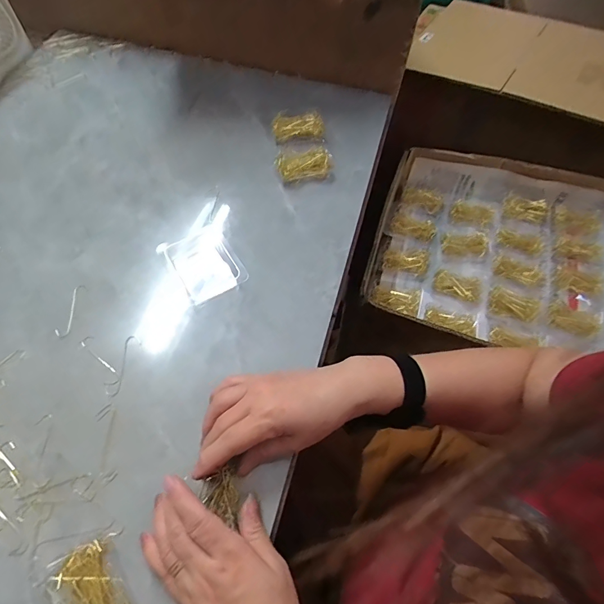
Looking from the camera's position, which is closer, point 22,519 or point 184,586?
point 184,586

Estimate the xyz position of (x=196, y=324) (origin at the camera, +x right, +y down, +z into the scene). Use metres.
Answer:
(-0.113, 0.024, 0.420)

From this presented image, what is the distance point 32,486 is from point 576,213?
843mm

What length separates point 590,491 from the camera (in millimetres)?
221

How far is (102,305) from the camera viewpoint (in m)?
0.425

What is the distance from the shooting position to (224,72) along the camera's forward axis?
25.97 inches

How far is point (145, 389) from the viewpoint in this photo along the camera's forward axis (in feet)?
1.254

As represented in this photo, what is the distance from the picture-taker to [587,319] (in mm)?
577

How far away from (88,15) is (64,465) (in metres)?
0.747

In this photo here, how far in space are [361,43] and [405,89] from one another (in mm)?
324

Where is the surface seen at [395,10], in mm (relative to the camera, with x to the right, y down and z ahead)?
(122, -383, 516)

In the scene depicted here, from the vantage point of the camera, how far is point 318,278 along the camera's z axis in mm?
461

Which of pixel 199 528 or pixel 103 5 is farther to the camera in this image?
pixel 103 5

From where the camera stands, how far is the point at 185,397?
381 millimetres

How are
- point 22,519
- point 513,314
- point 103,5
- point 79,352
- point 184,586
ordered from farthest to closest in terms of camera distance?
1. point 103,5
2. point 513,314
3. point 79,352
4. point 22,519
5. point 184,586

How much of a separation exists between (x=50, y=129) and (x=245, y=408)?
0.527 metres

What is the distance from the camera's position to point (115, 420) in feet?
1.207

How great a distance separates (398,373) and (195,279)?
0.809 feet

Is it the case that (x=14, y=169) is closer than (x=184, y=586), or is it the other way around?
(x=184, y=586)

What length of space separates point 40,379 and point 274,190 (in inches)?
13.53

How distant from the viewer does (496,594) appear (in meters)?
0.234

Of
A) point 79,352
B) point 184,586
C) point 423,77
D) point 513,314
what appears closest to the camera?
point 184,586

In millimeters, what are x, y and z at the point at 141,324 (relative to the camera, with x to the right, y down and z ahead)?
(-171, 24, 417)
